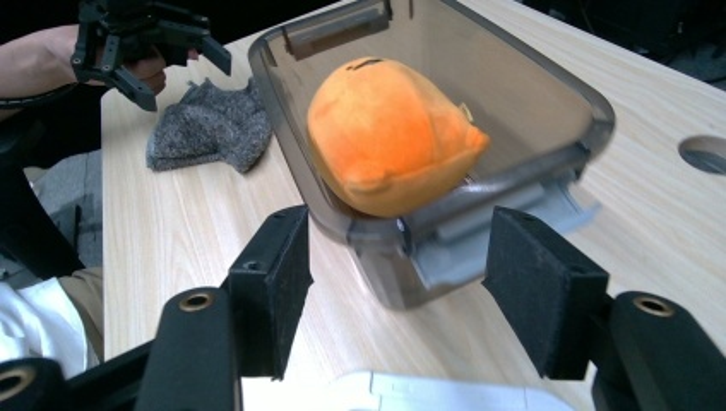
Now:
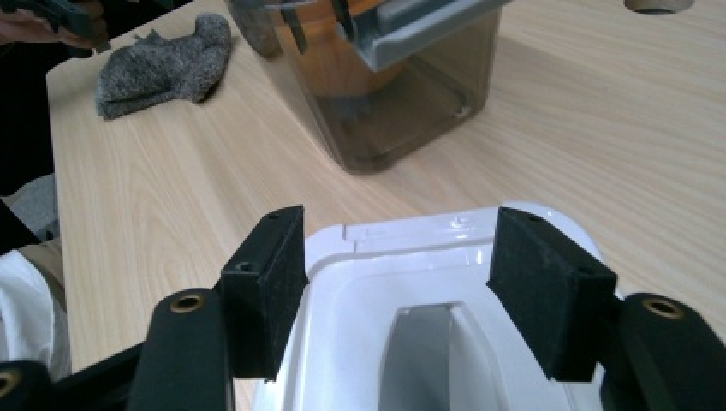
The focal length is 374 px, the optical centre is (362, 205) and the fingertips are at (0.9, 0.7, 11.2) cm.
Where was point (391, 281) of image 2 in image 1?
out of view
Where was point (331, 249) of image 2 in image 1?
[356, 400]
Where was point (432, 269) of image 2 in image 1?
out of view
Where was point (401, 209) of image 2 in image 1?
[427, 360]
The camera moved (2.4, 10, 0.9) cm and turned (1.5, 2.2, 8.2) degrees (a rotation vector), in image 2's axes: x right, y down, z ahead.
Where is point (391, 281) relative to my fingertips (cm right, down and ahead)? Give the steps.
Match in image 1: out of view, so can't triangulate
Depth by eye ≈ 19.5 cm
Right of the camera = (x − centre x) × depth ÷ focal length = (391 − 362) × 19.5 ÷ 374 = 1.5 cm
Down from the camera = (y − centre y) × depth ÷ focal length = (281 − 205) × 19.5 ÷ 374 = 4.0 cm
From the fingertips = (right, down, depth) − fingertips = (1.5, 4.0, 19.5) − (0.9, 0.7, 11.2) = (0.6, 3.3, 8.3) cm
If I closed now, would that point be between the fingertips? no
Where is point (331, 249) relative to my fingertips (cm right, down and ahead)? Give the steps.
Match in image 1: (356, 400)
Lens distortion: small
With the camera's turn undone = (356, 400) rotated by (-1.5, -2.2, -8.2) degrees = (370, 412)
Shift in y = 412 − 249 = 163 px
Pixels from centre = 412 − 205 = 207 px
Depth = (focal length × move down − pixels from centre × move ahead) ÷ shift = (374 × 10 − 207 × 0.9) ÷ 163 = (3740 − 186.3) ÷ 163 = 3553.7 ÷ 163 = 21.8 cm
Right of the camera = (x − centre x) × depth ÷ focal length = (331 − 362) × 21.8 ÷ 374 = -1.8 cm
Down from the camera = (y − centre y) × depth ÷ focal length = (249 − 205) × 21.8 ÷ 374 = 2.6 cm
From the fingertips = (right, down, depth) − fingertips = (-1.8, 2.6, 21.8) − (0.9, 0.7, 11.2) = (-2.7, 1.9, 10.6) cm
If I closed now, would that point be between the fingertips? no
